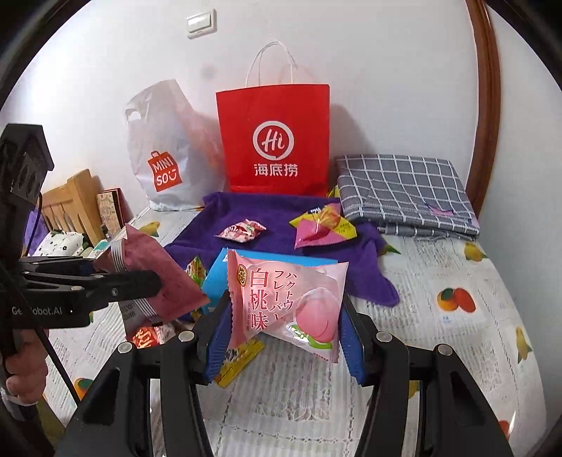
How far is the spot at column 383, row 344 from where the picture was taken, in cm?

about 6.9 centimeters

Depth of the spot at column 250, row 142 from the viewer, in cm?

about 41.4 centimeters

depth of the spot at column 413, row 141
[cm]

about 46.3 centimeters

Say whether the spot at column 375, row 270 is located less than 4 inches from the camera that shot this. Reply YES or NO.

NO

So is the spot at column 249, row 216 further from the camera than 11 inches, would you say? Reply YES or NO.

YES

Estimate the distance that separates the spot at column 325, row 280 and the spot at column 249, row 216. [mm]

about 374 millimeters

